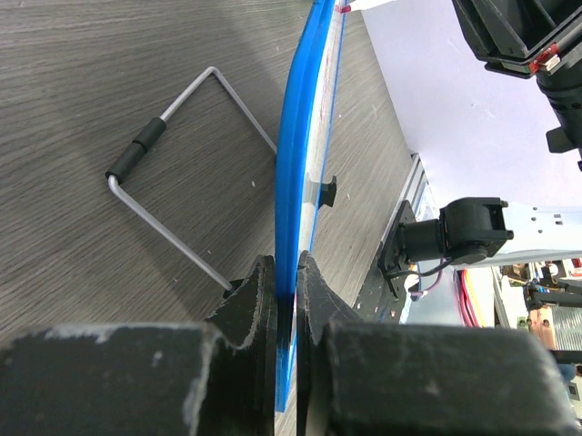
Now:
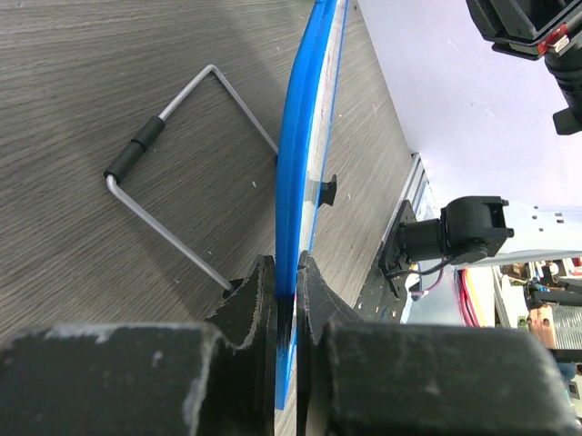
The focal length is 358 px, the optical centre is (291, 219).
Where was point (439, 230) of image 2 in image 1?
[438, 230]
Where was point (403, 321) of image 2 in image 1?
[402, 321]
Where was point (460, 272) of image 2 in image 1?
[460, 272]
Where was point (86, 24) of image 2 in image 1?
[86, 23]
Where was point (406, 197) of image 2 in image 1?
[405, 197]
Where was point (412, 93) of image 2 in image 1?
[412, 93]
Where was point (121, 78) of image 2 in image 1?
[120, 78]
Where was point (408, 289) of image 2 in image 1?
[408, 289]
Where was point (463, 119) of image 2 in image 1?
[463, 120]
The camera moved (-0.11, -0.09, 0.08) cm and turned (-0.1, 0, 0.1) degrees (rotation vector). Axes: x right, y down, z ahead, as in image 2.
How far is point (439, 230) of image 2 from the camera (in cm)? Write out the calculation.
Same point in image 1: (438, 230)
Lens distortion: small
Corrected for the turn = (438, 230) rotated by (0.1, 0, -0.1) degrees = (438, 229)
Disparity in x = 438 - 439 = -1 px, too small to triangulate
Depth ≈ 52.1 cm
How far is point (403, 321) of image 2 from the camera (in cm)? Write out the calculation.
Same point in image 1: (402, 321)
Lens distortion: small
Corrected for the turn = (402, 321) rotated by (0.1, 0, -0.1) degrees = (402, 320)
Disparity in x = 402 - 403 = -1 px, too small to triangulate
Depth ≈ 53.2 cm
